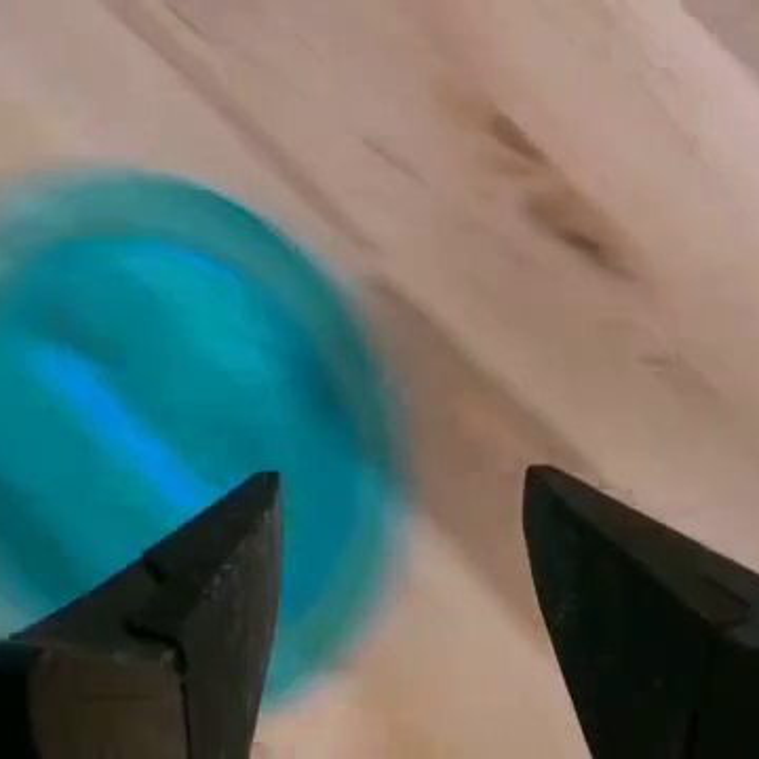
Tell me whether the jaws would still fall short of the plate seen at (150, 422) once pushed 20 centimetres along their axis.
No
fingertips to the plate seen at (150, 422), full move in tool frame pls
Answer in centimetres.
6.4 centimetres left, 2.3 centimetres down, 8.1 centimetres forward
